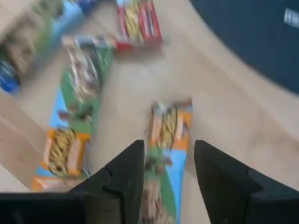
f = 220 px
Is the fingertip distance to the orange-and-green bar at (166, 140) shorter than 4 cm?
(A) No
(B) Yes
(A) No

